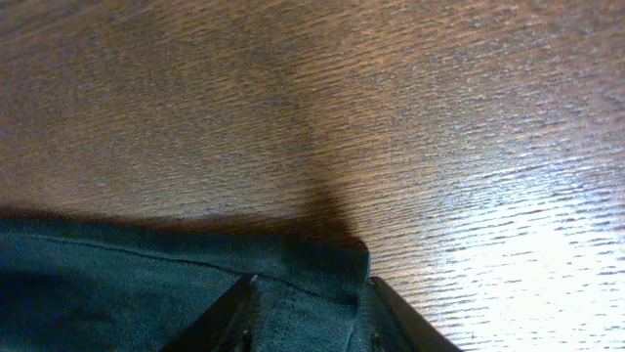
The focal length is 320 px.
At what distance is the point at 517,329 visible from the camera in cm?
10.4

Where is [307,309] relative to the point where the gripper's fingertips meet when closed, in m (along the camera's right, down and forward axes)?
(-0.001, 0.012, 0.014)

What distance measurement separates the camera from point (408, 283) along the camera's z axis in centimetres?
10.6

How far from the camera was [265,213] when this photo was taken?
107 millimetres

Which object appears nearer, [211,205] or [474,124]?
[474,124]

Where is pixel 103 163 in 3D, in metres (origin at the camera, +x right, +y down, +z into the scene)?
(-0.073, -0.004, 0.111)

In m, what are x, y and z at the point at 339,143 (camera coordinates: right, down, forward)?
(0.009, -0.010, 0.096)

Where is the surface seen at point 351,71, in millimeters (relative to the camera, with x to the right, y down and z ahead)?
(12, -29, 90)

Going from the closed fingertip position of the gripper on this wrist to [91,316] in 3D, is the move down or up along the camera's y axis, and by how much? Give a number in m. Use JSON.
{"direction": "down", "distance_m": 0.021}

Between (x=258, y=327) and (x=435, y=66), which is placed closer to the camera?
(x=435, y=66)

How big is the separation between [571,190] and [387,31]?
6.9 cm

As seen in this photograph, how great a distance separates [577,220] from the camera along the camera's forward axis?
0.091 meters

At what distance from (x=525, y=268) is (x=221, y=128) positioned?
105mm

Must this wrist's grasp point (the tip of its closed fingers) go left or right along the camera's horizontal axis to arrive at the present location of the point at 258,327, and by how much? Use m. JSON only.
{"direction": "left", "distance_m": 0.018}

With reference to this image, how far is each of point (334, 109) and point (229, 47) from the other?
36 millimetres

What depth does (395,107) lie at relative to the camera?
9.0 cm

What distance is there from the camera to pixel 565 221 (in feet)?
0.301

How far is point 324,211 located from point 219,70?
0.054 metres

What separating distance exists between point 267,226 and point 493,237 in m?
0.072

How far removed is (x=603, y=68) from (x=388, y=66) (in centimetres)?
5.3

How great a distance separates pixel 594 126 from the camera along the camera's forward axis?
0.274 ft

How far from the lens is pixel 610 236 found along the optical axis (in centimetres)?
9.1

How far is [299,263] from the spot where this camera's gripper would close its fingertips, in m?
0.012

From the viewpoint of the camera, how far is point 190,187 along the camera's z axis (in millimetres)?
108
